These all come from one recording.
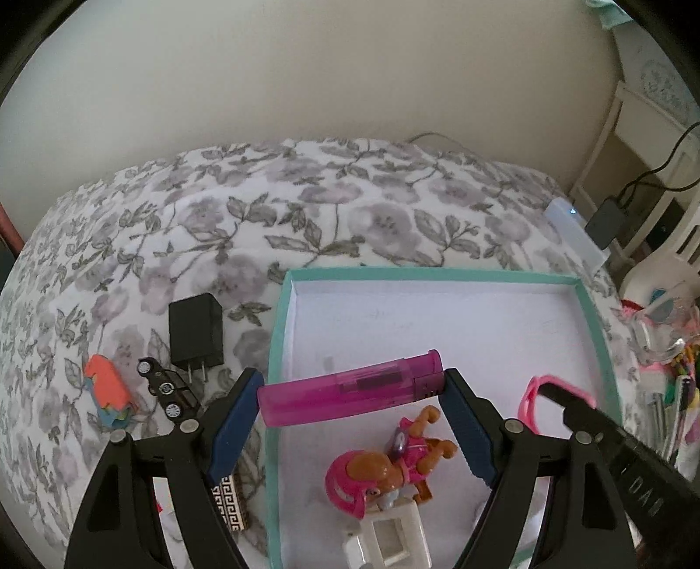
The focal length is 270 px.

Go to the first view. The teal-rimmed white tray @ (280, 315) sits 181mm from the camera.
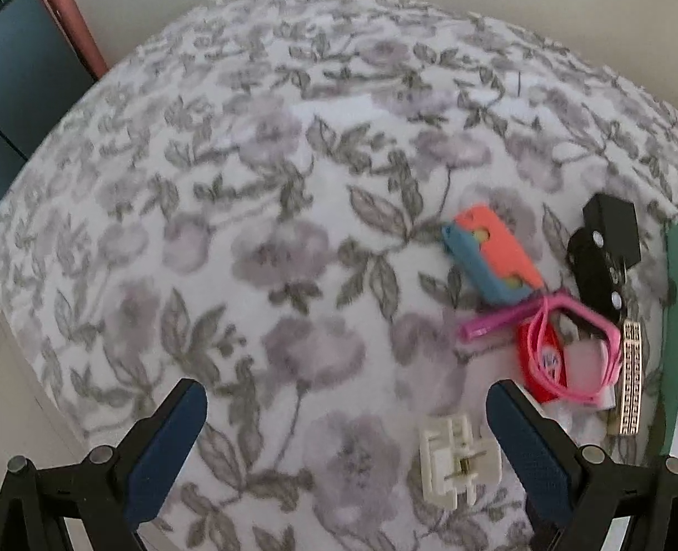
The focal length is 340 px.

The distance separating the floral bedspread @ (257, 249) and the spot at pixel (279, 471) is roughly 155mm.
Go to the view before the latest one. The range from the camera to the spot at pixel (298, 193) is 293mm.
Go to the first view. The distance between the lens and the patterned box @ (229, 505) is 125mm.
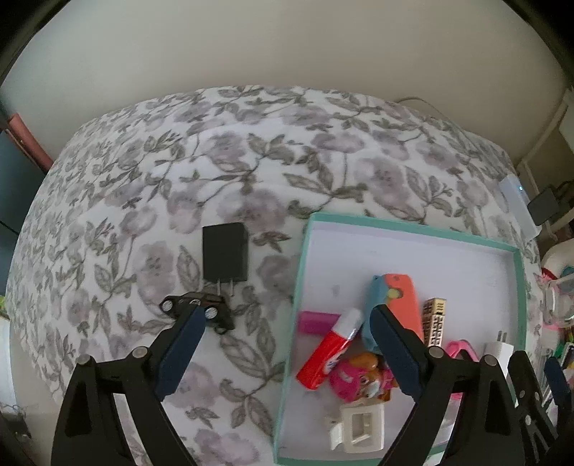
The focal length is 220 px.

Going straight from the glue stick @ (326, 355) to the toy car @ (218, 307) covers 95mm.
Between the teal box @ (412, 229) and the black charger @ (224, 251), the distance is 182mm.
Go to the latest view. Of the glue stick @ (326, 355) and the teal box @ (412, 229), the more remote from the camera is the teal box.
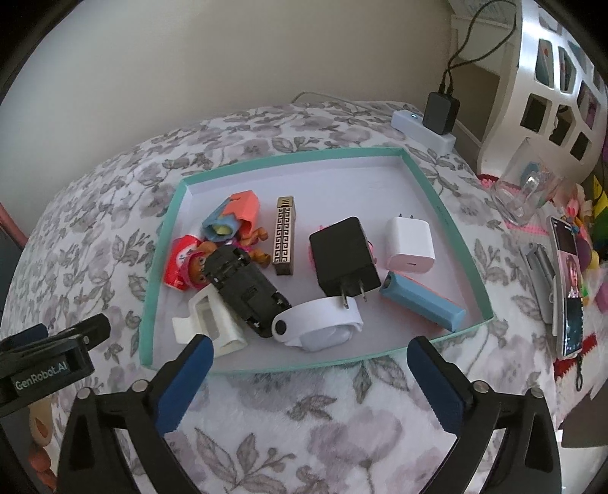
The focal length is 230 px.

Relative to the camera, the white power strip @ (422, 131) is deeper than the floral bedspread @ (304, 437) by 164mm.
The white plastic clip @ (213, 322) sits 170mm from the camera.
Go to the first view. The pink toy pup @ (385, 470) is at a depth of 115mm.
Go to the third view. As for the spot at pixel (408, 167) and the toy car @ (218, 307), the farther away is the spot at pixel (408, 167).
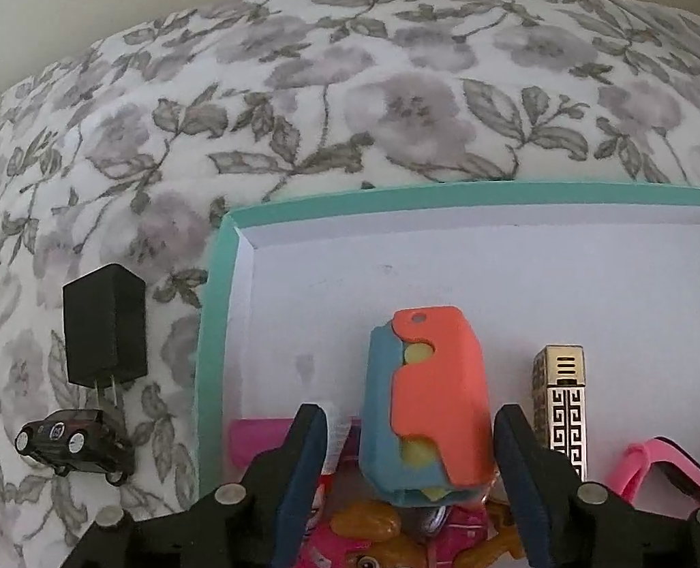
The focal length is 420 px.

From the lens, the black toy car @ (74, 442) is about 147mm away.
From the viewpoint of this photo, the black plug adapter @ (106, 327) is 173mm away.
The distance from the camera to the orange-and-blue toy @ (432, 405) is 124mm.
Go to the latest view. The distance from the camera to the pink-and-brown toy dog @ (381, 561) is 109mm.
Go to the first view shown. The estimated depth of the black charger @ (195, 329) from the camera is 177mm.
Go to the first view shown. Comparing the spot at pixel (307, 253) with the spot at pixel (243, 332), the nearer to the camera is the spot at pixel (243, 332).
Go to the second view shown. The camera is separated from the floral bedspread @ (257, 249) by 246mm.
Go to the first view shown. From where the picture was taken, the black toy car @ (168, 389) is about 150mm away.
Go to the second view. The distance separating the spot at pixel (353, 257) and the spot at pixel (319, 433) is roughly 118mm.
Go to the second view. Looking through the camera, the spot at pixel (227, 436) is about 195mm away.
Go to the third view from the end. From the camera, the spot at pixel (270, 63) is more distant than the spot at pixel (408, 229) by 126mm.
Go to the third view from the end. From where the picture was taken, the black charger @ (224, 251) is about 195mm away.
